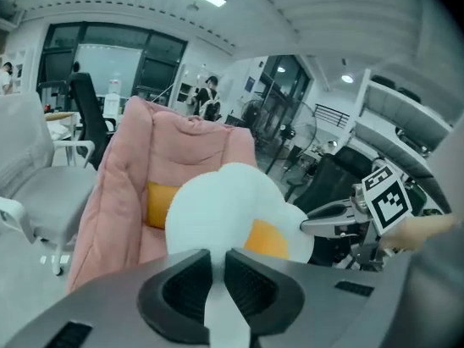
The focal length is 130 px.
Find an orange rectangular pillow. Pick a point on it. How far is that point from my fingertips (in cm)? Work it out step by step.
Where the fingertips would meet: at (226, 246), depth ≈ 11.0 cm
Orange rectangular pillow: at (161, 204), depth ≈ 44.1 cm
Forward = object depth - fingertip depth = 44.1 - 11.0 = 33.1 cm
Right of the fingertips ≈ -21.3 cm
Down from the fingertips ≈ 0.9 cm
Distance = √(forward² + right² + down²) = √(33.1² + (-21.3)² + 0.9²) = 39.4 cm
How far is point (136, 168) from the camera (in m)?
0.413
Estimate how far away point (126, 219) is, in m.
0.305
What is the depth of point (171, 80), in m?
2.496
